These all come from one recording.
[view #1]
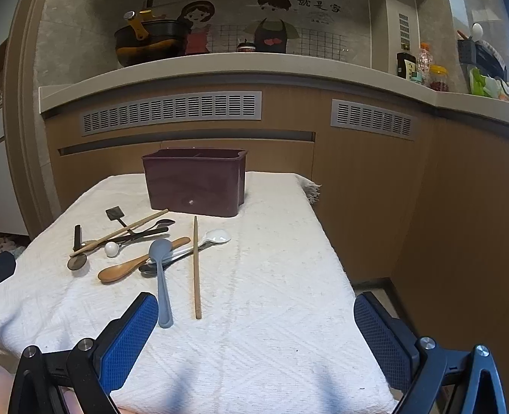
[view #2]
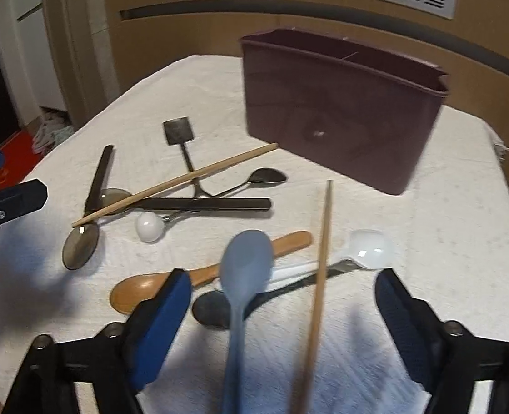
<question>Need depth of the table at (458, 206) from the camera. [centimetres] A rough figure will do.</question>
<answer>21</answer>
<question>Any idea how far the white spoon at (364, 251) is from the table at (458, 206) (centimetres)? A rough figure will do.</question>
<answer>12</answer>
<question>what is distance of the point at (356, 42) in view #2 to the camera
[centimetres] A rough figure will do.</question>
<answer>23</answer>
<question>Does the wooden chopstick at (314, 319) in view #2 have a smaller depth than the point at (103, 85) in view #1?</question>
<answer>yes</answer>
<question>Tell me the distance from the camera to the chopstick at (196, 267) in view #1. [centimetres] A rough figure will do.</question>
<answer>28</answer>
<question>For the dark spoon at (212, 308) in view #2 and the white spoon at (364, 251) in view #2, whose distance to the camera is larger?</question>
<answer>white spoon</answer>
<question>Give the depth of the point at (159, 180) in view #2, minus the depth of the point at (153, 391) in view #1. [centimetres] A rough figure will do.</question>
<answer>12</answer>
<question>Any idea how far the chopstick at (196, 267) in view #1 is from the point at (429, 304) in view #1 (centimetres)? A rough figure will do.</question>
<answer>76</answer>
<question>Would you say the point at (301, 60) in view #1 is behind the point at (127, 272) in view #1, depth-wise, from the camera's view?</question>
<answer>yes</answer>
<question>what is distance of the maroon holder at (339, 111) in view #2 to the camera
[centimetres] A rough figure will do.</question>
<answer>21</answer>
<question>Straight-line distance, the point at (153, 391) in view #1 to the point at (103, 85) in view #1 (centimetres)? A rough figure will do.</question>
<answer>74</answer>
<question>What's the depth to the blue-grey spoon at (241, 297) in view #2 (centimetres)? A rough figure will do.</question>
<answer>15</answer>
